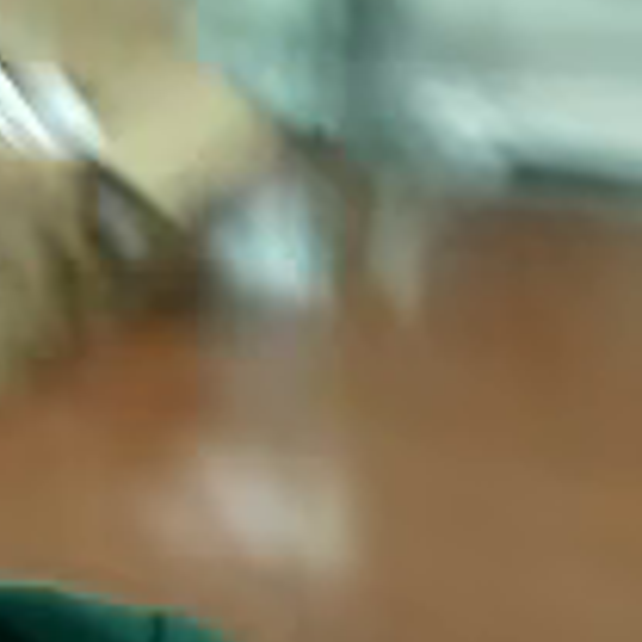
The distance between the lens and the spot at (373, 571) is 98cm.
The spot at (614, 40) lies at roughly 149cm from the camera.
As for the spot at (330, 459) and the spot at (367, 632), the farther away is the spot at (330, 459).
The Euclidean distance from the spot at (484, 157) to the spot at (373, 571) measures 71cm.
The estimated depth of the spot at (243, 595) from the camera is 96cm.
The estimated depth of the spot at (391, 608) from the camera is 95cm.
